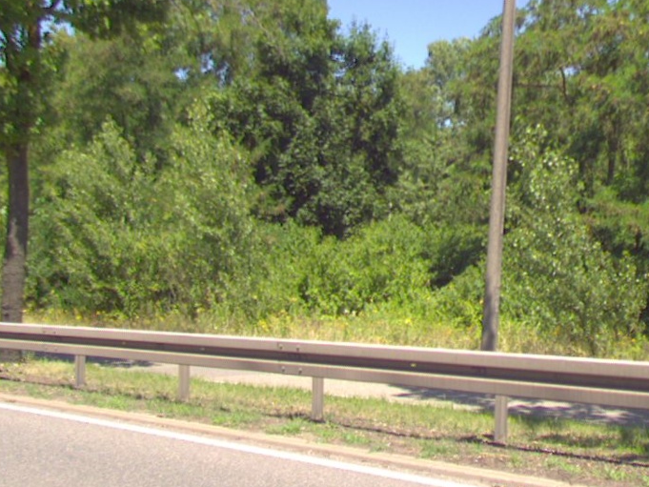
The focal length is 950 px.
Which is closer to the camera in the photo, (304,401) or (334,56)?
(304,401)

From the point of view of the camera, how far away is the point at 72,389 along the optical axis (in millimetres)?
11145

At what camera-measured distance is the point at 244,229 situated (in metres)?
22.1

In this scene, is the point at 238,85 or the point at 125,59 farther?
the point at 238,85

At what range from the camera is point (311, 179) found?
29.8 metres

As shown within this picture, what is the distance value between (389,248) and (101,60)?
11199 millimetres

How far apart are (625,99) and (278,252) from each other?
1138 cm

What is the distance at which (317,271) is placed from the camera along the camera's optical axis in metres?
24.6

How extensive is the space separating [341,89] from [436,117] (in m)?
16.3

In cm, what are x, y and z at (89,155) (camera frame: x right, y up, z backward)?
(-750, 274, -3136)

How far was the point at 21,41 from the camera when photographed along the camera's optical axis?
14.4 metres

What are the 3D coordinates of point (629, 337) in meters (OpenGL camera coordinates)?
(5.07, -1.53, -15.44)

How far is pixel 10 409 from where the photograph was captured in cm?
1001

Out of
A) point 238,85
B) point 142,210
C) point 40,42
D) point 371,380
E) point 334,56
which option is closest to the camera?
point 371,380

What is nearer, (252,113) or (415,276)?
(415,276)

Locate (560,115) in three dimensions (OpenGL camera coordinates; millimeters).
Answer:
(6076, 3169, -23920)

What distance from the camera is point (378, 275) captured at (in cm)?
2268

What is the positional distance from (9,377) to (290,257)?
1398 centimetres

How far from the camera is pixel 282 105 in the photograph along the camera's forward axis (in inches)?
1194

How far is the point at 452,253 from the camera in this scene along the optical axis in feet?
86.3

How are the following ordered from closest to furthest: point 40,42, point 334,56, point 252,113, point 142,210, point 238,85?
point 40,42
point 142,210
point 252,113
point 334,56
point 238,85

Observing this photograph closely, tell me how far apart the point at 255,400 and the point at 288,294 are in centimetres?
1337

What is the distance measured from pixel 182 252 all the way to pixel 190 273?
162 inches
